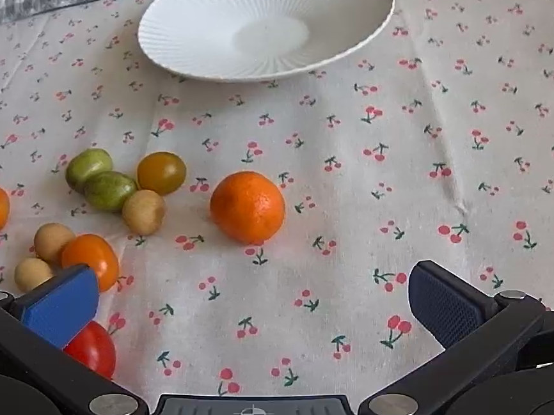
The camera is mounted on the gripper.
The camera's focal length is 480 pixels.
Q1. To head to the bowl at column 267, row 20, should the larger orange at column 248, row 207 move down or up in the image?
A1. up

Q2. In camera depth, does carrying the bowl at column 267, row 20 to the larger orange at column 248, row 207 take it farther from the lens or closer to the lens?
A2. closer

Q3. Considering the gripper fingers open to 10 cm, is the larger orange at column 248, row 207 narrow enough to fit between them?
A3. yes

